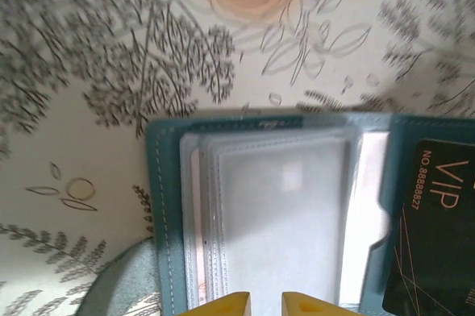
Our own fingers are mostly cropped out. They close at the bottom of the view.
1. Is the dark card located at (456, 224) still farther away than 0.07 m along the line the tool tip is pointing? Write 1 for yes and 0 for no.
0
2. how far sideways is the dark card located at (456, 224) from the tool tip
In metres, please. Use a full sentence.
The lateral shift required before the jaws line up with the dark card located at (456, 224) is 0.076 m to the right.
